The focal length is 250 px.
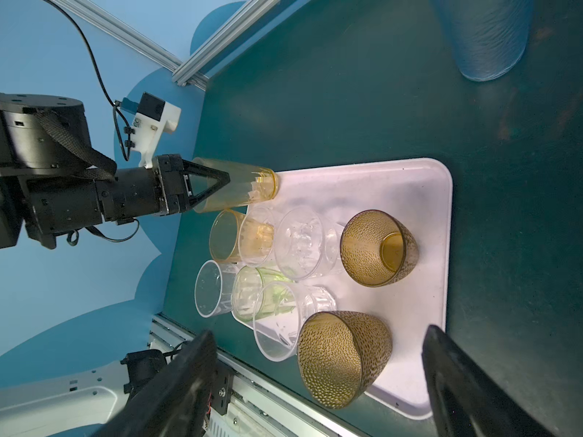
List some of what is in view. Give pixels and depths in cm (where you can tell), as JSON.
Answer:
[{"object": "lilac-pink tray", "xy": [396, 181], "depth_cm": 32.2}, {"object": "tall yellow tumbler", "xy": [242, 189], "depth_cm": 42.0}, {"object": "clear faceted glass", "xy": [302, 242]}, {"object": "short orange glass", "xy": [223, 242]}]

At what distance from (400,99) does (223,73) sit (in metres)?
0.646

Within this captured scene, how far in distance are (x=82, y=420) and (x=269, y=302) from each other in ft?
0.993

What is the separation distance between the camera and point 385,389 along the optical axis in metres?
0.296

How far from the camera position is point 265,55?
2.043ft

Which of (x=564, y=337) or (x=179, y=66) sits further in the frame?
(x=179, y=66)

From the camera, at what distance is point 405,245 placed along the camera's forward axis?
0.226 meters

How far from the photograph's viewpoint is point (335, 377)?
0.811 feet

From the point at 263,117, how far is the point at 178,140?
1.246ft

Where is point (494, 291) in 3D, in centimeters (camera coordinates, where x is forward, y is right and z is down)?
(23.4, 20.5, 6.9)

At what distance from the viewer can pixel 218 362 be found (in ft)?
1.699

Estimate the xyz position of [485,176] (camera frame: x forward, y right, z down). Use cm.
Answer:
(25.2, 21.6, -4.3)

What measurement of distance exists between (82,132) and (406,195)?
366 millimetres

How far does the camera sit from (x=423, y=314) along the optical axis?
0.907 ft

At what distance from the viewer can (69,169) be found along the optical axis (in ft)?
0.869

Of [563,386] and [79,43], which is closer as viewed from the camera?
[563,386]

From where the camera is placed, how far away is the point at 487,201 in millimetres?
248
